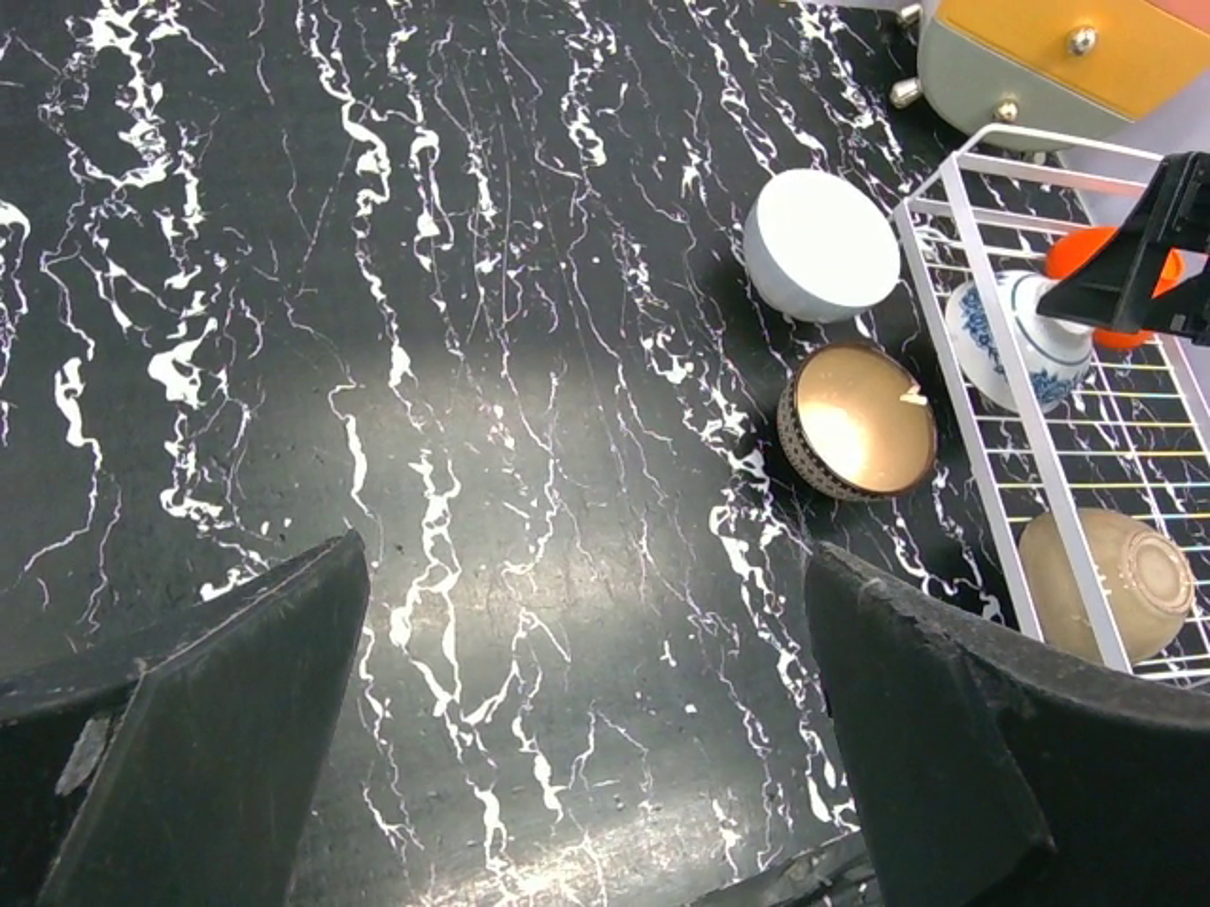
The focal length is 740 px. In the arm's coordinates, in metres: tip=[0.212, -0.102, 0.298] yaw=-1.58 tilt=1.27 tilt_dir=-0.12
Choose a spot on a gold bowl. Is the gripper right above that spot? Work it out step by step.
Gold bowl: pixel (855, 416)
Where the gripper would land: (417, 679)
Error right in the image ≈ 0.286 m
Error up in the image ≈ 0.188 m
Image right, in the arm's axes = (cos(yaw), sin(yaw)) = (cos(-1.58), sin(-1.58)) = (-0.009, -1.000)
Image up, in the arm's axes = (-sin(yaw), cos(yaw)) = (1.000, -0.009)
Move = error right × image right + error up × image up = 0.286 × (-0.009, -1.000) + 0.188 × (1.000, -0.009) = (0.185, -0.288) m
New position = tip + move = (0.212, -0.102) + (0.185, -0.288) = (0.397, -0.390) m
Length of the move = √(0.185² + (-0.288)²) = 0.342 m
Lined up (within 0.02 m)? 0.342 ≥ 0.02, so no
